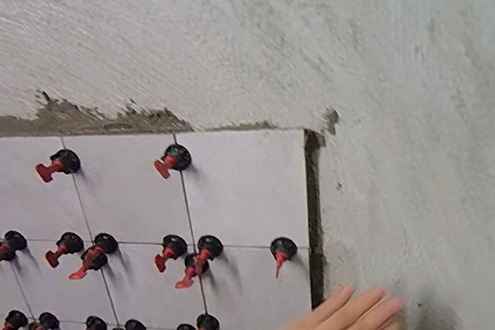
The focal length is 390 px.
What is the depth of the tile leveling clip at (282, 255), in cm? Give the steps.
Edges: (277, 237), (277, 278)
Physical size ~ 4.9 cm
Apparent size = 278 - 237 = 41 px
Distance from the camera = focal length * physical size / apparent size = 390 * 4.9 / 41 = 46.6 cm
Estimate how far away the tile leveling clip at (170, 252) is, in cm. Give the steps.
Edges: (154, 264), (184, 239)
Physical size ~ 4.8 cm
Apparent size = sqrt((184 - 154)**2 + (264 - 239)**2) = 39 px
Distance from the camera = focal length * physical size / apparent size = 390 * 4.8 / 39 = 48.0 cm
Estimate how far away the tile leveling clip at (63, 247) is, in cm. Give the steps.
Edges: (45, 259), (80, 237)
Physical size ~ 5.5 cm
Apparent size = sqrt((80 - 45)**2 + (259 - 237)**2) = 41 px
Distance from the camera = focal length * physical size / apparent size = 390 * 5.5 / 41 = 52.3 cm
